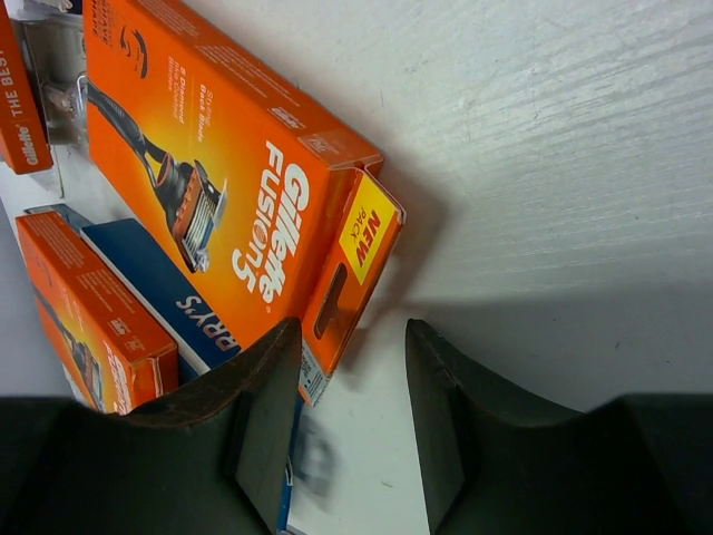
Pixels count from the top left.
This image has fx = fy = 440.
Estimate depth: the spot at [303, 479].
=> 238 mm
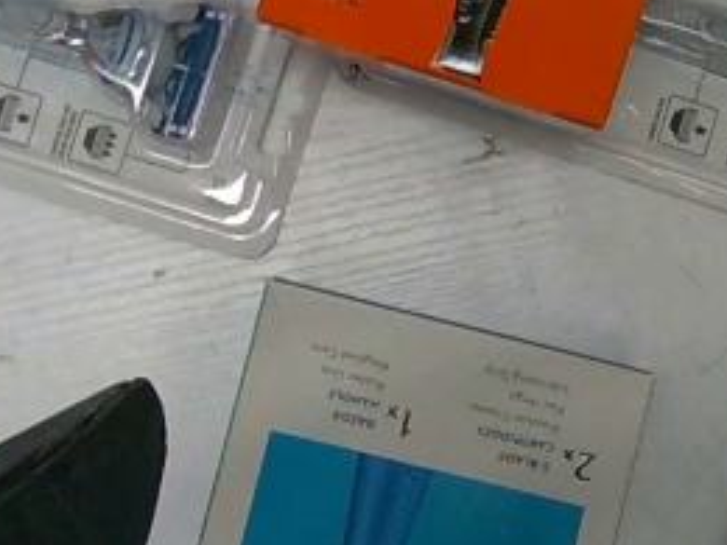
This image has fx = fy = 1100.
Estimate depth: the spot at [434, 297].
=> 339 mm
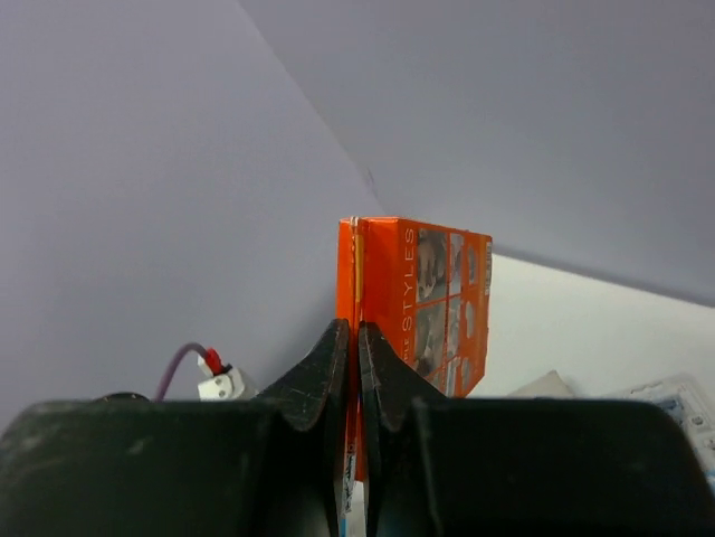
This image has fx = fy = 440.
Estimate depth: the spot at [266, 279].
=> 873 mm
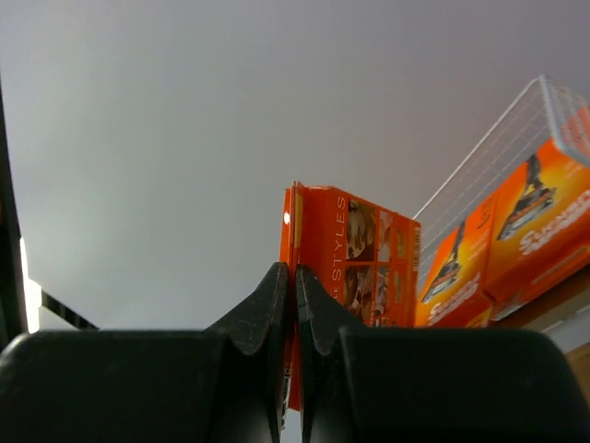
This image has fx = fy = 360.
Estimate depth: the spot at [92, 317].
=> 1014 mm
